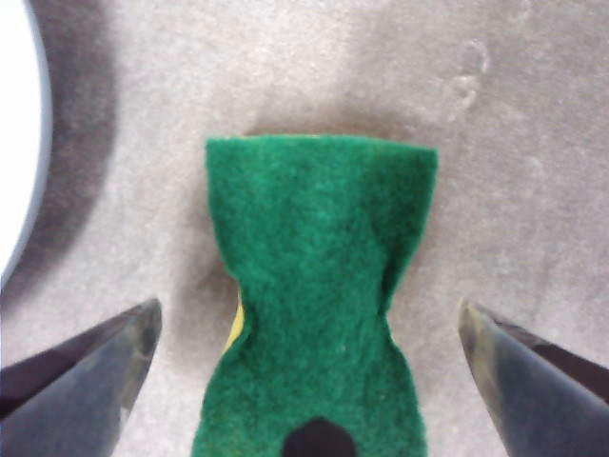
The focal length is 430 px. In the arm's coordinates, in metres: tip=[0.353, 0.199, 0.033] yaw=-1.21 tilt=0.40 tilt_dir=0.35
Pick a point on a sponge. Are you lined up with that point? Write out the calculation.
Sponge: pixel (318, 287)
Spot straight below the gripper: (311, 310)
Gap right in the image ≈ 0.002 m
Gap up in the image ≈ 0.008 m
Image right, in the arm's axes = (cos(yaw), sin(yaw)) = (cos(-1.21), sin(-1.21)) = (0.353, -0.936)
Image up, in the arm's axes = (-sin(yaw), cos(yaw)) = (0.936, 0.353)
Move = gap right * image right + gap up * image up = 0.002 * (0.353, -0.936) + 0.008 * (0.936, 0.353) = (0.008, 0.001) m
Goal = tip + move = (0.353, 0.199) + (0.008, 0.001) = (0.361, 0.200) m
Length of the move = sqrt(0.008^2 + 0.001^2) = 0.008 m
Lined up (within 0.02 m)? 0.008 < 0.02, so yes
